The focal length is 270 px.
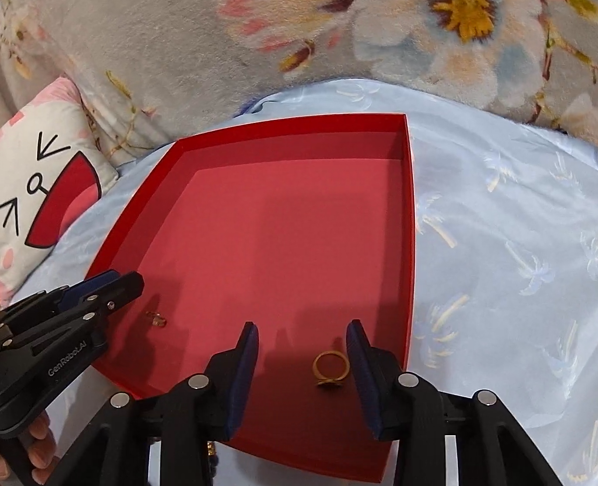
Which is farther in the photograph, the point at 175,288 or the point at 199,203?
the point at 199,203

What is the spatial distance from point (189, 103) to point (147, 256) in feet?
0.823

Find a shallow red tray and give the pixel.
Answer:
(407, 231)

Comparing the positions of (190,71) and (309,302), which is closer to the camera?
(309,302)

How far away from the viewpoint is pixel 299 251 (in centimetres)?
19.8

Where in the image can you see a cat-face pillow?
[34,188]

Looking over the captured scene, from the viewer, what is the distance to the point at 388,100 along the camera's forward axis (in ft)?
0.829

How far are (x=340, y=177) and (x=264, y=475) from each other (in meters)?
0.232

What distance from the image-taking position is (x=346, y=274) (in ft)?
0.582

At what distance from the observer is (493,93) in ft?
0.712

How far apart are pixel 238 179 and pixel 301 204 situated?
0.280 feet

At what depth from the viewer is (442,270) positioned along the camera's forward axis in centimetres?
17.1

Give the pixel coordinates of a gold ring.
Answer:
(330, 369)

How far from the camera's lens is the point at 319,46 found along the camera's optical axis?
24.6cm

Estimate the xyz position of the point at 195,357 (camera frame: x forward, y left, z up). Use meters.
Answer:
(0.165, 0.072, -0.078)

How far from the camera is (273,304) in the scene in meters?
0.177

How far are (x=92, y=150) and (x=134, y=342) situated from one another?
0.422 m

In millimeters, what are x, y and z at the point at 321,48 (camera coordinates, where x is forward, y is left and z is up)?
(247, -24, 221)

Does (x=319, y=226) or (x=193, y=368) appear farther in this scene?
(x=319, y=226)

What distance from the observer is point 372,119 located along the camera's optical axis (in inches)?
8.21
